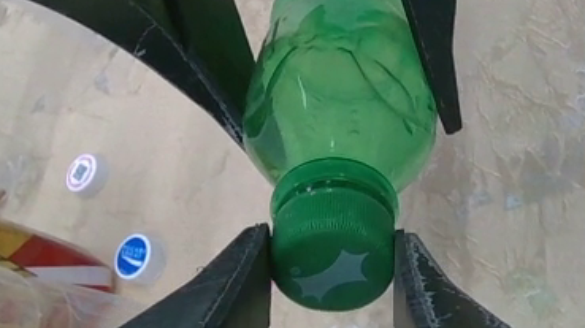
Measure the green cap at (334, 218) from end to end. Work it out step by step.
Physical size ≈ 3.6 cm
Edge pixels: (334, 159), (334, 309)
Apparent size = 309 − 159 = 150 px
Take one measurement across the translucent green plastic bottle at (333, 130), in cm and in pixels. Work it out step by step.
Physical size ≈ 5.5 cm
Edge pixels: (248, 106), (426, 156)
Apparent size = √((426 − 248)² + (156 − 106)²) = 185 px
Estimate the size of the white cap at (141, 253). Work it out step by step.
Physical size ≈ 2.9 cm
Edge pixels: (134, 280), (147, 235)
Apparent size = √((147 − 134)² + (280 − 235)²) = 47 px
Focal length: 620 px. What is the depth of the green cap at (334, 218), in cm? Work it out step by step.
Distance from the camera = focal length × physical size ÷ apparent size = 620 × 3.6 ÷ 150 = 14.9 cm
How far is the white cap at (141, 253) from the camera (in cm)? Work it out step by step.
Distance from the camera = focal length × physical size ÷ apparent size = 620 × 2.9 ÷ 47 = 38.3 cm
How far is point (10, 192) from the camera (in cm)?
48.6
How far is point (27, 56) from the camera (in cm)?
55.9
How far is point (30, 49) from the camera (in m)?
0.56
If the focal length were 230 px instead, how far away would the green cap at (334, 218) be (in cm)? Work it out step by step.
Distance from the camera = focal length × physical size ÷ apparent size = 230 × 3.6 ÷ 150 = 5.5 cm
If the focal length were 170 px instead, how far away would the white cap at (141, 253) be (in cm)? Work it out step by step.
Distance from the camera = focal length × physical size ÷ apparent size = 170 × 2.9 ÷ 47 = 10.5 cm
